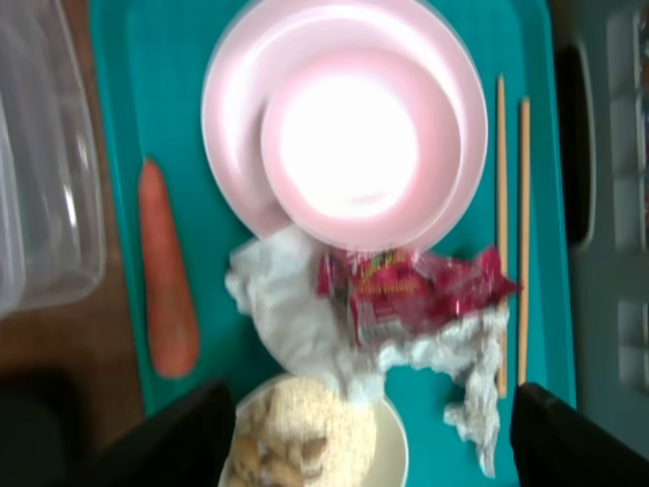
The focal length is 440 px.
To move the carrot toward the frame edge it is already nearest, should the wrist yaw right or left?
=> Right.
A vertical line sweeps across the photo from left to right. Which does it reach last, the white tissue or the carrot?
=> The white tissue.
With a left-right mirroring error, which side of the gripper would the white tissue show up on in the camera image, right or left?
=> Right.
The teal tray at (154, 35) gets reached by a sideways scan starting at the image centre if the scan goes which way, left or right?
=> Left.
